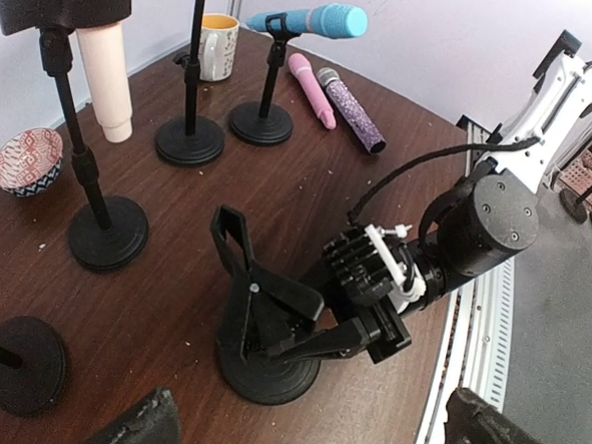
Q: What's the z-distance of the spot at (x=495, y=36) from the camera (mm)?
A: It's 622mm away.
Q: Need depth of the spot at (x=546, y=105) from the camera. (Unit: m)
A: It's 0.259m away.
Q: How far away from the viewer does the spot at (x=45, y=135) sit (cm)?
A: 39.9cm from the camera.
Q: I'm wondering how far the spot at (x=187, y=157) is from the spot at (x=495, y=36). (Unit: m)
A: That's roughly 0.731m.
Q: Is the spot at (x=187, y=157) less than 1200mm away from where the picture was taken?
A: yes
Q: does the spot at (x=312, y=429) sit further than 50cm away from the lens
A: no
